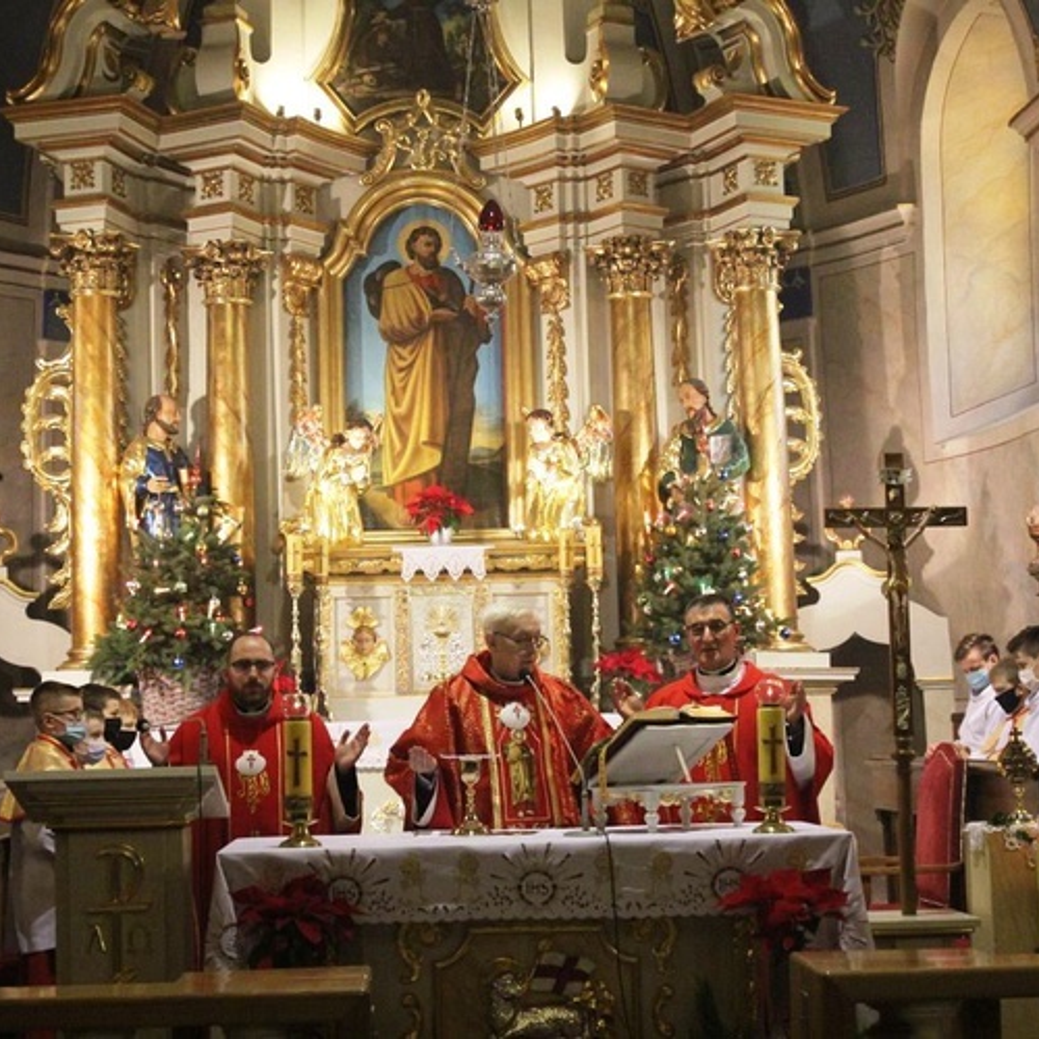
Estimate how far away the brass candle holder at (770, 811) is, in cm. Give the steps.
Endpoints: (773, 783), (773, 834)
True span ≈ 16.0 cm
Apparent span = 834 - 783 = 51 px
Focal length ≈ 1780 px
Depth = focal length · true span / apparent span = 1780 · 16.0 / 51 = 558.4 cm
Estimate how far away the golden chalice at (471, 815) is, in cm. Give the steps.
Endpoints: (470, 754), (470, 836)
True span ≈ 26.8 cm
Apparent span = 836 - 754 = 82 px
Depth = focal length · true span / apparent span = 1780 · 26.8 / 82 = 581.8 cm
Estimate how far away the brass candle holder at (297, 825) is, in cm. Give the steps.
Endpoints: (300, 797), (300, 848)
True span ≈ 15.5 cm
Apparent span = 848 - 797 = 51 px
Depth = focal length · true span / apparent span = 1780 · 15.5 / 51 = 541.0 cm
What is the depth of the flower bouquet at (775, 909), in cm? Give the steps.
Endpoints: (720, 906), (845, 906)
True span ≈ 36.3 cm
Apparent span = 845 - 720 = 125 px
Depth = focal length · true span / apparent span = 1780 · 36.3 / 125 = 516.9 cm
